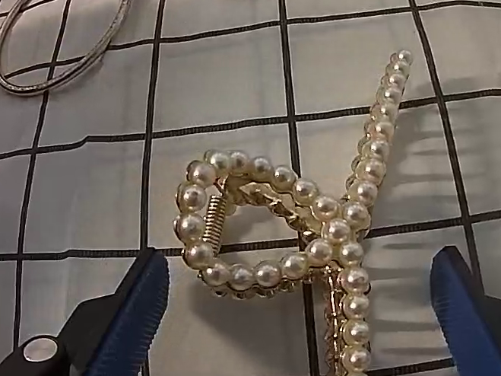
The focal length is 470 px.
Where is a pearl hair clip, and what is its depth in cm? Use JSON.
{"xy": [341, 275], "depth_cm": 9.7}
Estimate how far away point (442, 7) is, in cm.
16.0
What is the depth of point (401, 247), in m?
0.125
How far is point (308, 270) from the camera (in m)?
0.098
